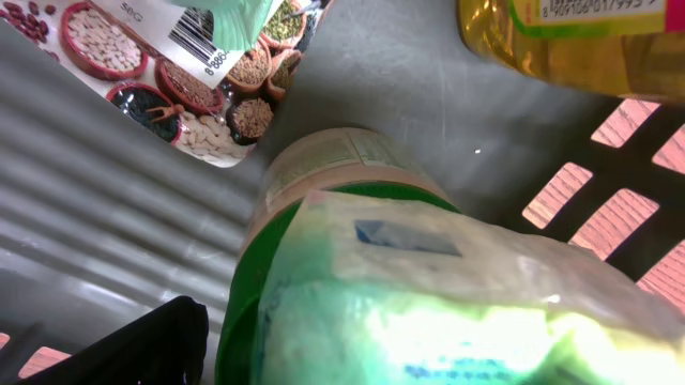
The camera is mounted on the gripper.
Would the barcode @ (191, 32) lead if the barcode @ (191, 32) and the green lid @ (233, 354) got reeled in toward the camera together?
no
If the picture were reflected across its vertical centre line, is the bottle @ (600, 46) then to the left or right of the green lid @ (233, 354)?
left
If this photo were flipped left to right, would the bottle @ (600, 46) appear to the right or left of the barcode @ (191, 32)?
left
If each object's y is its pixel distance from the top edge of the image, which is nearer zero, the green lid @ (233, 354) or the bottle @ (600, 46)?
the bottle
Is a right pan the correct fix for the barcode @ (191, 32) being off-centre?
no
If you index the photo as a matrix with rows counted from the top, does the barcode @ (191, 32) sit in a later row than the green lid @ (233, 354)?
no
